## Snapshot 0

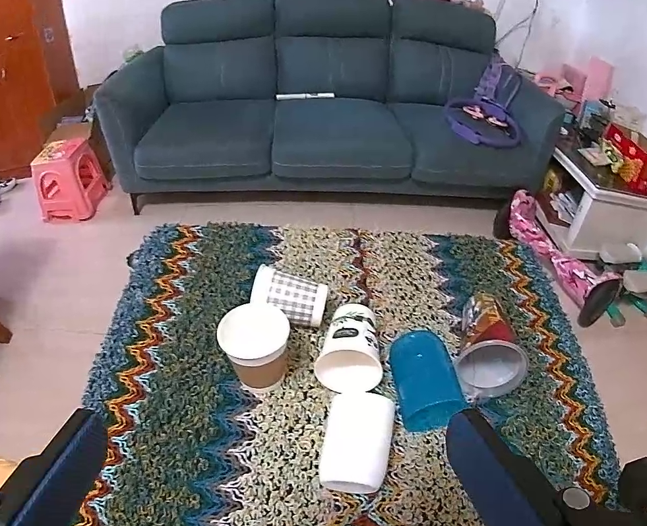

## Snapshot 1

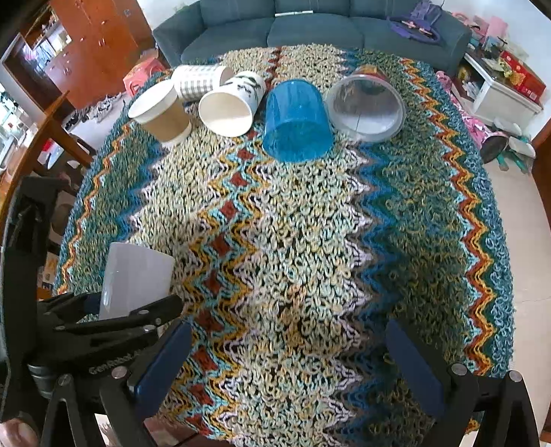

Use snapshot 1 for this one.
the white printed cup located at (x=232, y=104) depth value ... 10.1 in
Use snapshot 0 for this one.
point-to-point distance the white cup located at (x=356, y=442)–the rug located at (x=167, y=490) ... 7.6 in
